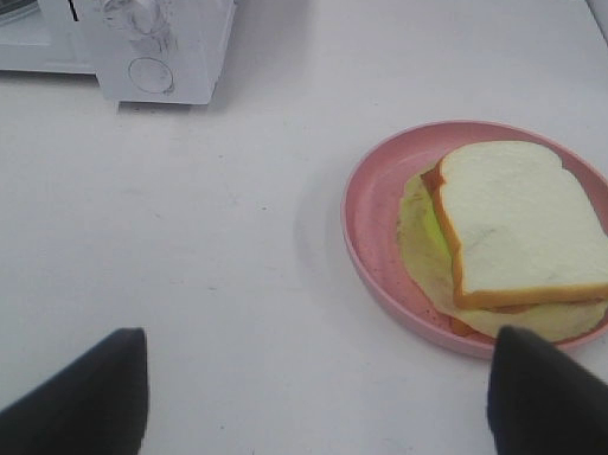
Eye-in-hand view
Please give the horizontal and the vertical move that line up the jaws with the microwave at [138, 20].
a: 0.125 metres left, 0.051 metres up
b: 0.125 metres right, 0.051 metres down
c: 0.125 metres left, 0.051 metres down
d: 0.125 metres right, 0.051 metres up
a
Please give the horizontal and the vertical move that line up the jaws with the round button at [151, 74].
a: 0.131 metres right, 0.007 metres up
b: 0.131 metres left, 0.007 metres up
b
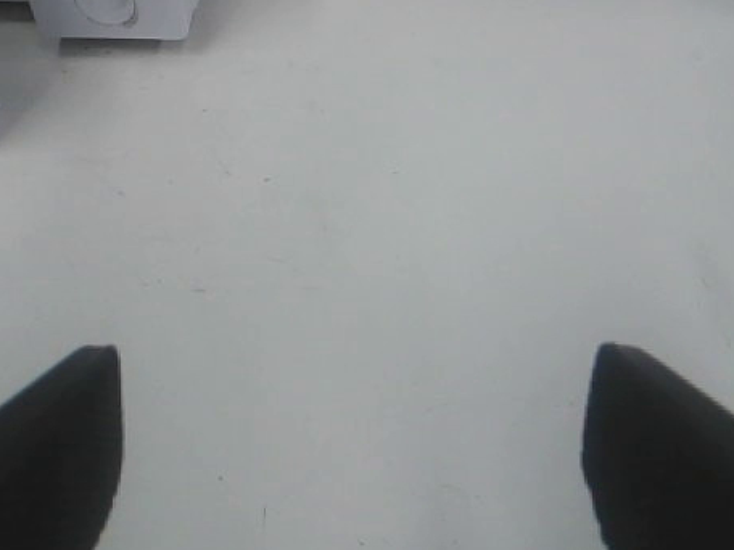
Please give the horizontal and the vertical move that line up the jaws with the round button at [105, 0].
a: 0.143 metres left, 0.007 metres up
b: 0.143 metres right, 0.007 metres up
a
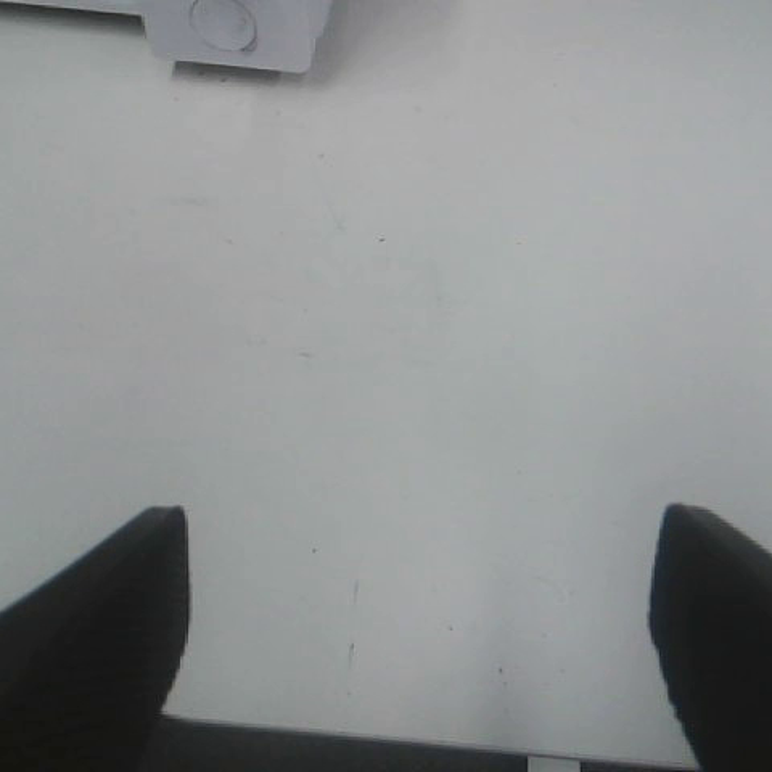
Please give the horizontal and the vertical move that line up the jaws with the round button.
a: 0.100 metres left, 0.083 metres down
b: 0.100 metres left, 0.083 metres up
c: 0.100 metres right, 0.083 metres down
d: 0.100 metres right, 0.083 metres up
b
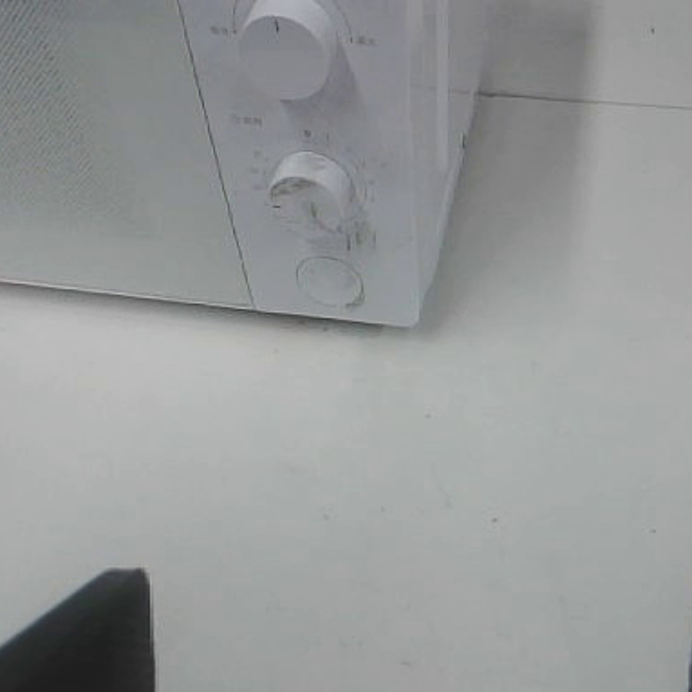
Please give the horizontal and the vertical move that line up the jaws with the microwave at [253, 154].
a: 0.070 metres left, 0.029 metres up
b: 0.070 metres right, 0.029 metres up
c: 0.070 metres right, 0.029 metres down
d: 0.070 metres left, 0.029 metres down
a
